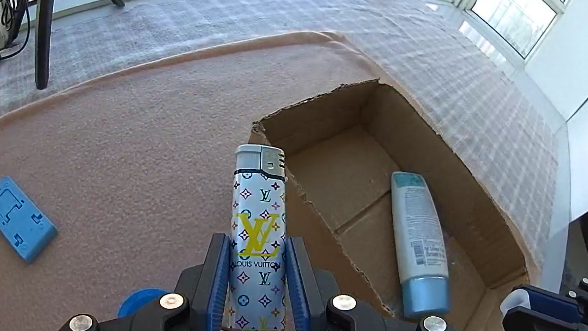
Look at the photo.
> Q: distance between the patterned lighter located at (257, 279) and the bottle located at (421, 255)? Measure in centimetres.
Looks like 16.6 centimetres.
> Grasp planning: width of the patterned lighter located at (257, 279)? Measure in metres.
Close to 0.021 metres.
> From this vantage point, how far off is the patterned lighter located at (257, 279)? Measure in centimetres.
11.2 centimetres or so.
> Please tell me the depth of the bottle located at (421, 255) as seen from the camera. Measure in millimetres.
Depth: 210 millimetres.
